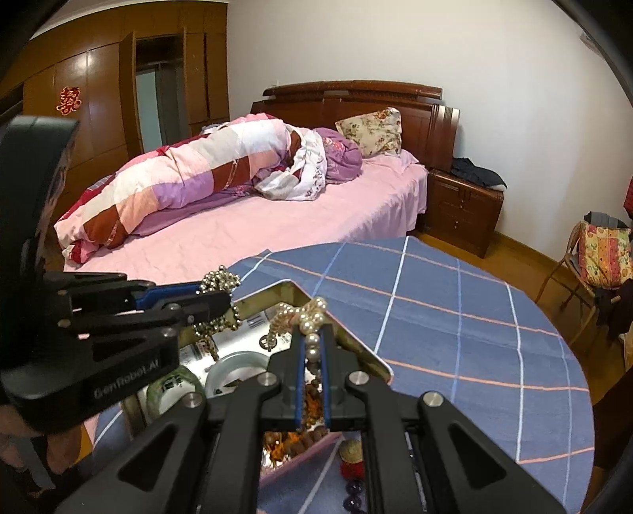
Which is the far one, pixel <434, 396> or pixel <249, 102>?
pixel <249, 102>
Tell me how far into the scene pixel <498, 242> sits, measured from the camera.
148.6cm
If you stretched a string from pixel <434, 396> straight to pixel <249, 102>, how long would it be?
309.7cm
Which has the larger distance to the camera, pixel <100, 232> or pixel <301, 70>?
pixel <301, 70>
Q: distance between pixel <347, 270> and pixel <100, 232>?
83.5cm
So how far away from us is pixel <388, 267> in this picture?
31.8cm
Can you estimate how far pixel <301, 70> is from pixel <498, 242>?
231.1cm
